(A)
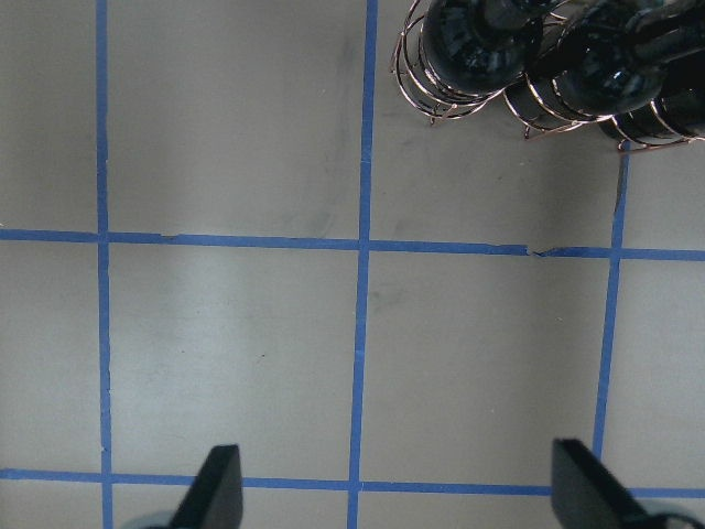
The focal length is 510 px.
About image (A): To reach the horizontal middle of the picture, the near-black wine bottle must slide left.
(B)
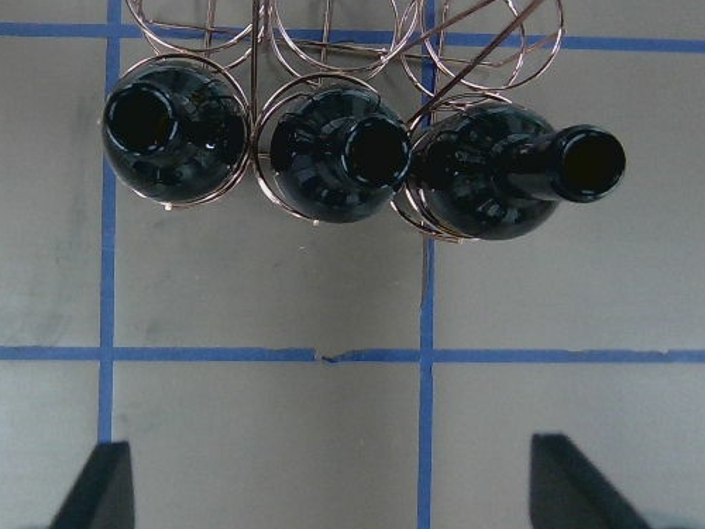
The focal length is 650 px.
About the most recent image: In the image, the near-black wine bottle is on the left.
